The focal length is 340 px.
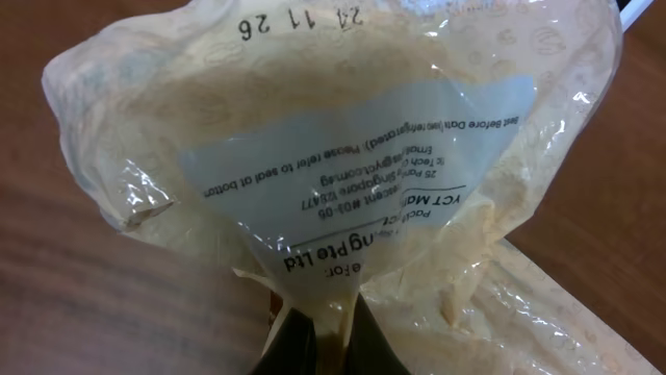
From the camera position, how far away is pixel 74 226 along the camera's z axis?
0.16 metres

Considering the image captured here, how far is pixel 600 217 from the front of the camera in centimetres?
20.7

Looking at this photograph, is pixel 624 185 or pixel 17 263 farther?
pixel 624 185

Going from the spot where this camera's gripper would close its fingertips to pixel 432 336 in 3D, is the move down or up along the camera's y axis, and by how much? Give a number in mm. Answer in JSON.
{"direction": "down", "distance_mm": 39}

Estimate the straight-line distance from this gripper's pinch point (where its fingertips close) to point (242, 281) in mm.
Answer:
89

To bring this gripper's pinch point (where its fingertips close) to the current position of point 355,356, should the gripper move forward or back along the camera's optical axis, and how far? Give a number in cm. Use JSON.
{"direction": "back", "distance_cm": 3.4}

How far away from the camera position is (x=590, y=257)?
0.671 feet

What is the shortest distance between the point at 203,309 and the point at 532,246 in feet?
0.61

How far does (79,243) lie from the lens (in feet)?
0.52

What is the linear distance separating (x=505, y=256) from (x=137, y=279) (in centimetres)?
19.0

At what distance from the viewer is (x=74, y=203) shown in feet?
0.53

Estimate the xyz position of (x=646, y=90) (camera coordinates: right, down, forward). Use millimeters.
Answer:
(205, -62, 217)

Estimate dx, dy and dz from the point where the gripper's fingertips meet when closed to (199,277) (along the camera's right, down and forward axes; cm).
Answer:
(-6.5, 1.1, 7.3)

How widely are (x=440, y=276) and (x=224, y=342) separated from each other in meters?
0.11

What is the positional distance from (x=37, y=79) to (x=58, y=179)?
0.161 feet

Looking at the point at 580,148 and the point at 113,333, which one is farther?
the point at 580,148

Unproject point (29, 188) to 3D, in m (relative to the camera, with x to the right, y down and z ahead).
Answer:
(-0.142, 0.001, 0.157)

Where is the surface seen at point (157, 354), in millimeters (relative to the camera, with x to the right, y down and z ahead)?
(-84, 82, 163)

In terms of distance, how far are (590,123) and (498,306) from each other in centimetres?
13.3

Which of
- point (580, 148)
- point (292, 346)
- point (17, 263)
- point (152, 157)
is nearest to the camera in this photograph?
point (292, 346)

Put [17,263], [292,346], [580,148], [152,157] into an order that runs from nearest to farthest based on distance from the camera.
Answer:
[292,346] → [152,157] → [17,263] → [580,148]

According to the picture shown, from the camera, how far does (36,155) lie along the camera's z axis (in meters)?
0.16

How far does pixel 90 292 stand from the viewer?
0.16m

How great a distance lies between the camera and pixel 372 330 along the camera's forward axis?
0.227 feet

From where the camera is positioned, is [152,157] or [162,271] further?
[162,271]

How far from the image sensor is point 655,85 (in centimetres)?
21.8
